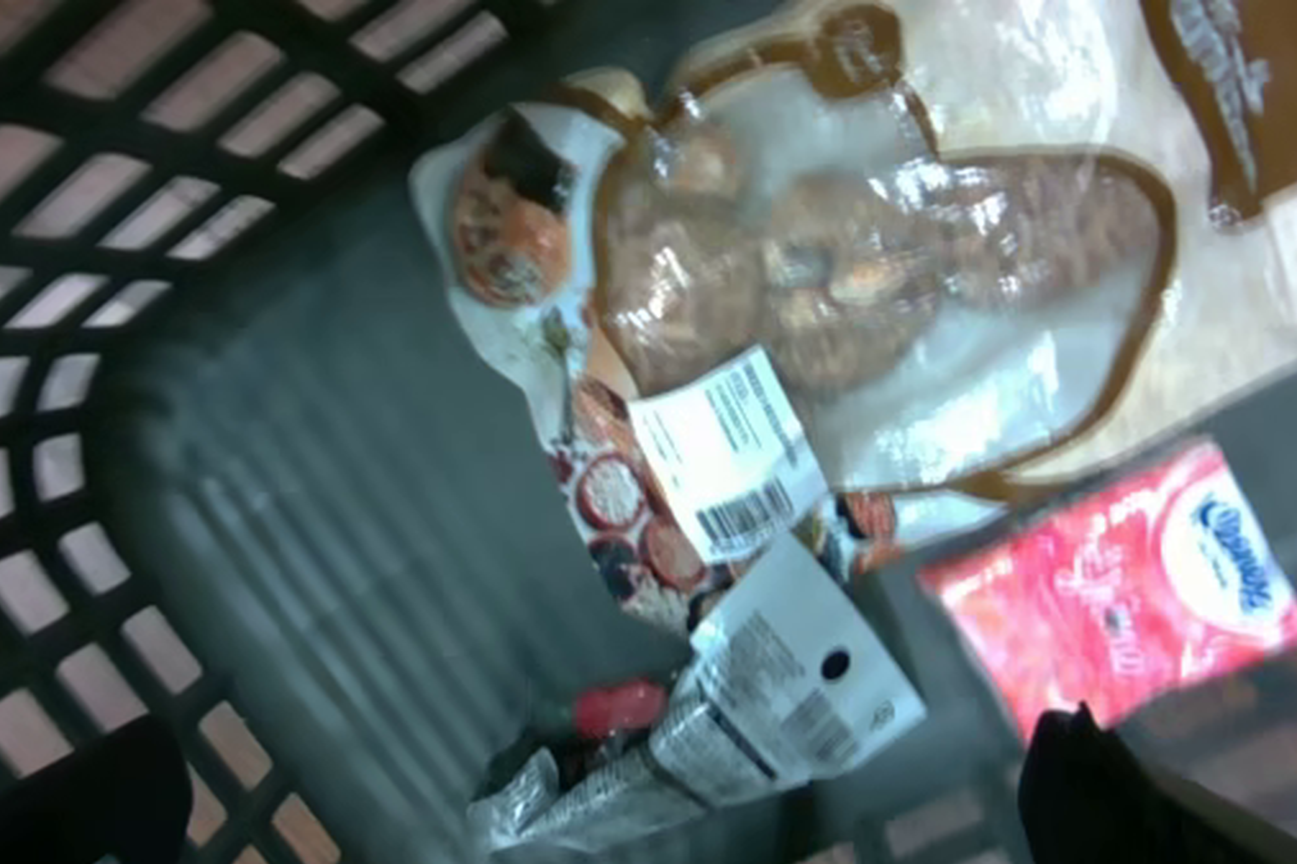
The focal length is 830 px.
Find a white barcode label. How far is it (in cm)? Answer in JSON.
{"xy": [718, 432], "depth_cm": 20.7}
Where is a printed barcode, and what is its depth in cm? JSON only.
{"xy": [816, 731], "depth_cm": 23.3}
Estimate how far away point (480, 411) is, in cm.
23.5
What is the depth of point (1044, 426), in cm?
20.2
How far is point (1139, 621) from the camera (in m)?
0.20
